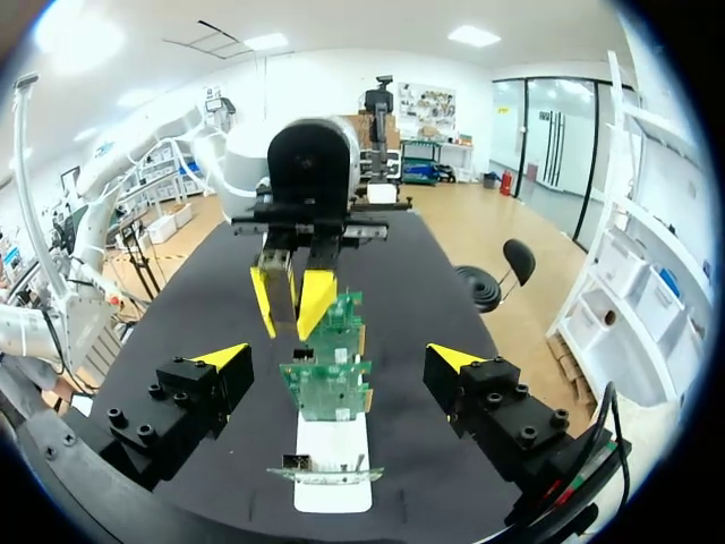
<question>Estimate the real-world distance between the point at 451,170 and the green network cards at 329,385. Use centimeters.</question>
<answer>~446.6 centimeters</answer>
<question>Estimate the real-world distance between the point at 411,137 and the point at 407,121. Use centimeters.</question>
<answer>~30.8 centimeters</answer>
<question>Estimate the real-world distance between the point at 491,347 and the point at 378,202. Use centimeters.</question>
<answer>~236.1 centimeters</answer>
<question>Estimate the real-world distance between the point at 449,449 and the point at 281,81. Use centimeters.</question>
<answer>~464.0 centimeters</answer>
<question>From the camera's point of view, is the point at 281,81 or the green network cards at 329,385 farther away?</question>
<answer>the point at 281,81</answer>
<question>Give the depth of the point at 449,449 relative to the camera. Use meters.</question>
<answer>~0.195 meters</answer>
